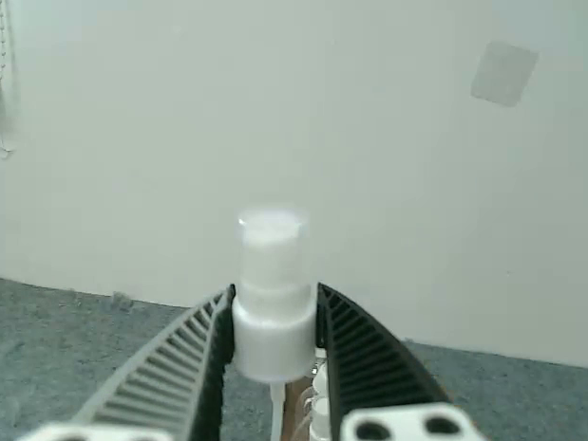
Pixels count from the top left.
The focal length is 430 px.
pixel (x=36, y=115) distance from viewpoint (centimeters): 49.5
farther one between pixel (x=349, y=118) and pixel (x=360, y=375): pixel (x=349, y=118)
camera-to-pixel (x=437, y=148) distance (centimeters): 50.4
pixel (x=230, y=383) z-depth (centimeters): 47.8
pixel (x=297, y=145) camera range (centimeters): 50.5
distance from camera to pixel (x=496, y=129) (centimeters): 49.4
d(pixel (x=297, y=145), pixel (x=230, y=383)) (centimeters): 28.3
